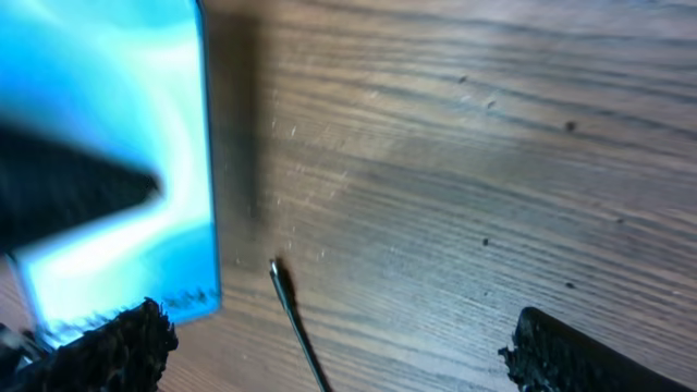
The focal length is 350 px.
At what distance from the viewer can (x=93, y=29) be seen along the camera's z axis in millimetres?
124

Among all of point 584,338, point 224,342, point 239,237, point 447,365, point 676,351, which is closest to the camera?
point 584,338

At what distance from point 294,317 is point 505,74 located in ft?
0.589

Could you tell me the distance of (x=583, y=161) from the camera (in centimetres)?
13.2

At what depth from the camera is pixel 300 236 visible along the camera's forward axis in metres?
0.205

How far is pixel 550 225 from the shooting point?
0.144 m

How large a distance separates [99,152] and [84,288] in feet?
0.210

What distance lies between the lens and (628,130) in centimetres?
12.3

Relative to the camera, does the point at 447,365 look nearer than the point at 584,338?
No

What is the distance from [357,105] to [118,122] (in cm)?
9.9

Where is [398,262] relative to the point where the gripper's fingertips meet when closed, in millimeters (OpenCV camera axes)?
(27, 0, 86)

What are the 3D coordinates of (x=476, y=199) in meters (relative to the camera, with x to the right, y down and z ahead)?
(0.057, 0.002, 0.154)

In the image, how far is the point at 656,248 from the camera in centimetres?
13.0

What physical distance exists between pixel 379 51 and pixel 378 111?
0.026 metres

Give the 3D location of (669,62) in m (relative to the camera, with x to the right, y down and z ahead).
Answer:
(0.105, -0.043, 0.114)

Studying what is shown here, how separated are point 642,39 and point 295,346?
234 millimetres

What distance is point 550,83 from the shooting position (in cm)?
13.0

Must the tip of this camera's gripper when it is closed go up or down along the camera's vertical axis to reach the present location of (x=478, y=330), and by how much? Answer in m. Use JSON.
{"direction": "down", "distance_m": 0.032}

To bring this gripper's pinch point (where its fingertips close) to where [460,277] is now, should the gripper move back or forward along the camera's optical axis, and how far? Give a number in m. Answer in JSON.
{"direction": "forward", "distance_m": 0.073}

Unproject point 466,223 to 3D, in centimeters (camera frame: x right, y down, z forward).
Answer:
(5.5, 1.3, 15.9)

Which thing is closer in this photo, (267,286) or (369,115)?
(369,115)

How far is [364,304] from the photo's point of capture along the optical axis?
0.199 m

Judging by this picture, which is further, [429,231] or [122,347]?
[429,231]

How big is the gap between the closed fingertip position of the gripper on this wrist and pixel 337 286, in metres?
0.111

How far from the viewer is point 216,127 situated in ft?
0.688

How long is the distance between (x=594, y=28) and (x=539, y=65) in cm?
1.9

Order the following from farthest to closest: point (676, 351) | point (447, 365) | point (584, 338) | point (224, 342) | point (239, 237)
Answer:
point (224, 342) → point (239, 237) → point (447, 365) → point (676, 351) → point (584, 338)
